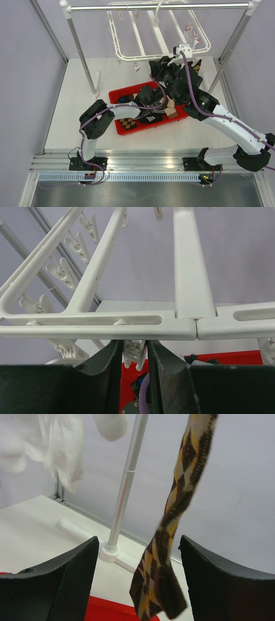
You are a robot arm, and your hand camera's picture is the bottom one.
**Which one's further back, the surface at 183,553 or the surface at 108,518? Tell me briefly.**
The surface at 108,518 is the farther one.

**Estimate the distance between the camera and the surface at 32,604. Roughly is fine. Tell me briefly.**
Looks like 6cm.

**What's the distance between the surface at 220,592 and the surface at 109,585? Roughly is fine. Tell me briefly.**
Roughly 37cm.

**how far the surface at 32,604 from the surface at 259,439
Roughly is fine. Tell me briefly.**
Around 53cm.

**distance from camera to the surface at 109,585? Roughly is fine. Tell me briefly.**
About 40cm from the camera.

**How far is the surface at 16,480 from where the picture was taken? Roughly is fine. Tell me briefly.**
Looks like 51cm.

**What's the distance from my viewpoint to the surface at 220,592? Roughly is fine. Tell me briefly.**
7cm from the camera.

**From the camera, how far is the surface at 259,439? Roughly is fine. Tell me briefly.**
It's about 41cm away.

